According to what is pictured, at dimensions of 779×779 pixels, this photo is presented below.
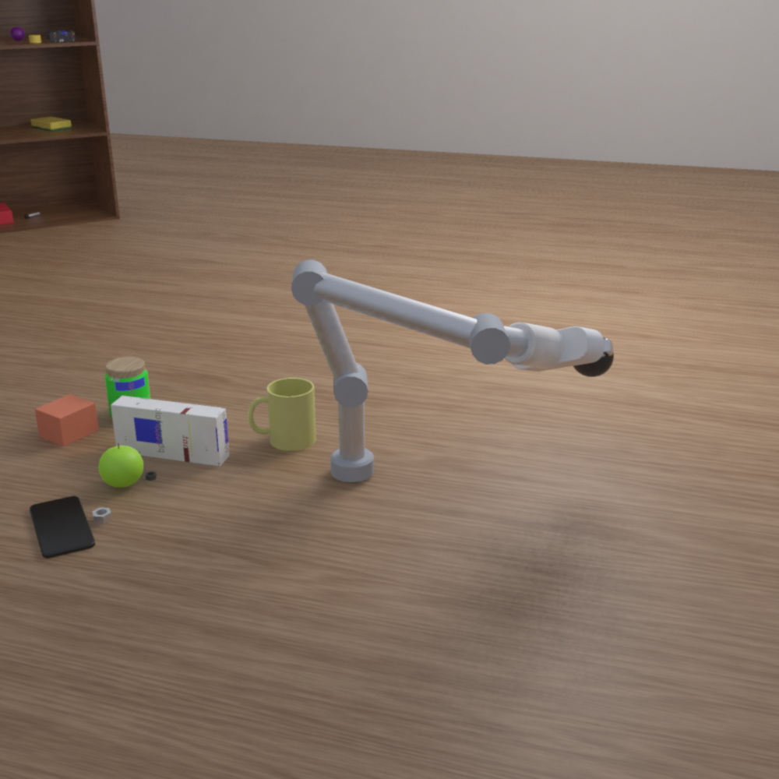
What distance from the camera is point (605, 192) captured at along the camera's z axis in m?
3.485

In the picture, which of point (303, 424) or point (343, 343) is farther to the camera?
point (303, 424)

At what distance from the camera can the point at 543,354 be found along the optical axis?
4.697 ft

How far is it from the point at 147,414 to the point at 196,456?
0.353 feet

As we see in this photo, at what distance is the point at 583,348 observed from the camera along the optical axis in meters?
1.447

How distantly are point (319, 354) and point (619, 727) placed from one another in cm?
117.7

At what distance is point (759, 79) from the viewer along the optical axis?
145.20 inches

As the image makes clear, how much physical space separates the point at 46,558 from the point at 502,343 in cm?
72.0

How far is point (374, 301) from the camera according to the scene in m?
1.435

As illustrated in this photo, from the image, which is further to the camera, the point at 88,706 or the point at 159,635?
the point at 159,635

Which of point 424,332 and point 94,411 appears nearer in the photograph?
point 424,332

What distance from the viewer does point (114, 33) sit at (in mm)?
4382

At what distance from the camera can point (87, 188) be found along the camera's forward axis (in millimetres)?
3343

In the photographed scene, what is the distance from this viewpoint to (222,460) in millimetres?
1677

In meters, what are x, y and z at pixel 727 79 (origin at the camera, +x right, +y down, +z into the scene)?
(1.271, -1.166, 3.719)

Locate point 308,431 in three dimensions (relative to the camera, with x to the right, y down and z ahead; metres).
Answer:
(-0.140, 0.074, 1.723)

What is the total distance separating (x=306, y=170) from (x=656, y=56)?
4.592 ft
